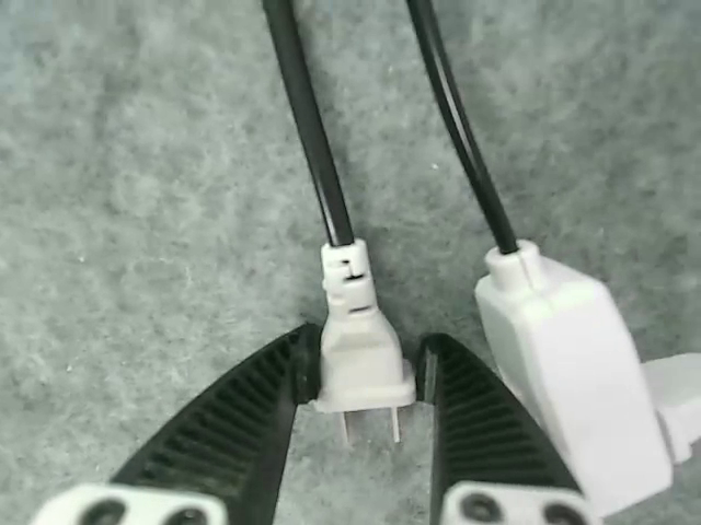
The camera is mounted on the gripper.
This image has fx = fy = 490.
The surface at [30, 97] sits 0.105 meters from the camera.
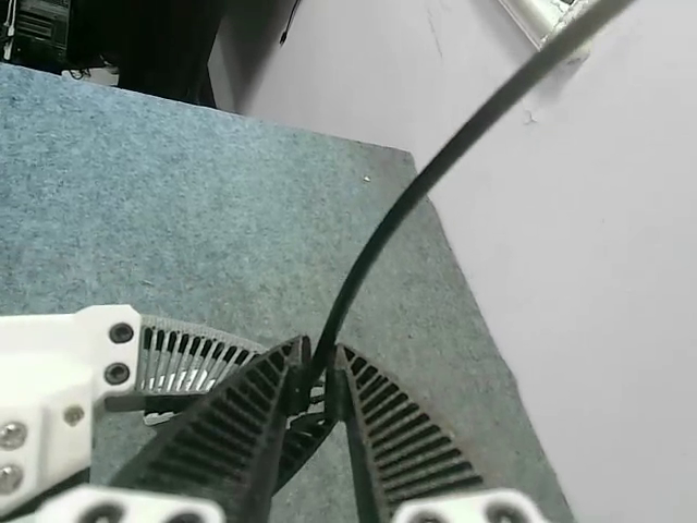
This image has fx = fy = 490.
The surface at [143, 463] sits 0.080 meters from the camera.
